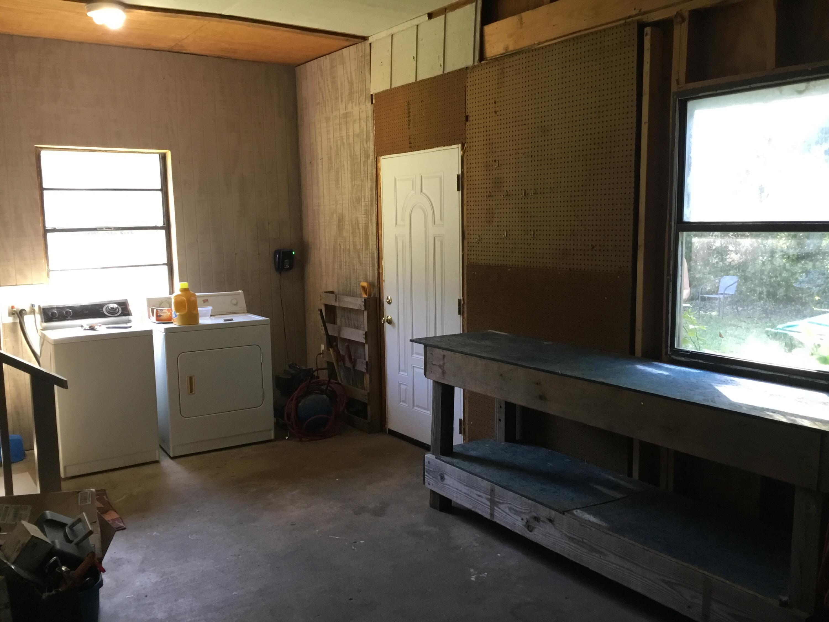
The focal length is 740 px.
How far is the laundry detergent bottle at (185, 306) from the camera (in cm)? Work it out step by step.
Endpoints: (184, 282), (186, 325)
Physical size ~ 30.1 cm
Apparent size = sqrt((186 - 184)**2 + (325 - 282)**2) = 43 px
Depth = focal length * physical size / apparent size = 740 * 30.1 / 43 = 518.0 cm
